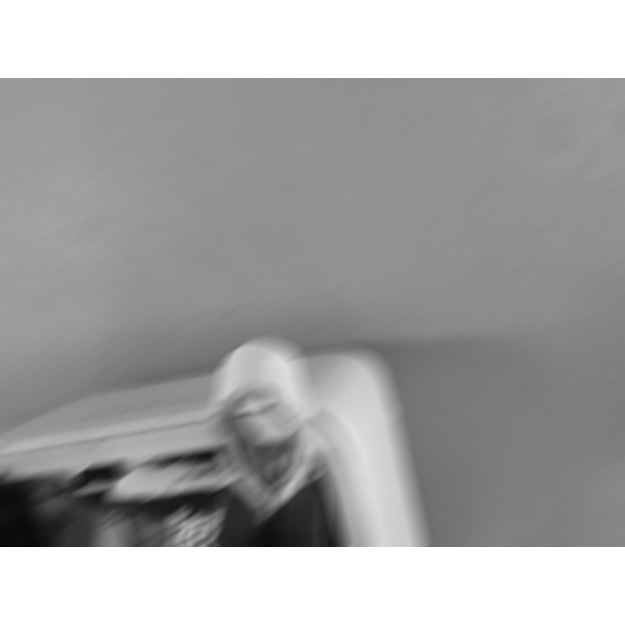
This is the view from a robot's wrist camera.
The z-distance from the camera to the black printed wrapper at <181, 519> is 19.9 cm.
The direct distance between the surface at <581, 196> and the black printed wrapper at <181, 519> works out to 19.4 cm.
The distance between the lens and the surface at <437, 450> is 32.4 cm.
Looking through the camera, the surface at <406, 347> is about 32.1 cm away.
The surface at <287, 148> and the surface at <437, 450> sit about 13.8 cm from each other.
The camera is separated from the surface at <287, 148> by 31.9 cm.
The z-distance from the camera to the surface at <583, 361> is 30.8 cm.
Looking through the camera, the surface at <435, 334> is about 31.8 cm away.
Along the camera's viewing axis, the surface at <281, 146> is 31.9 cm out.
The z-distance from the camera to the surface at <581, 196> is 29.9 cm.
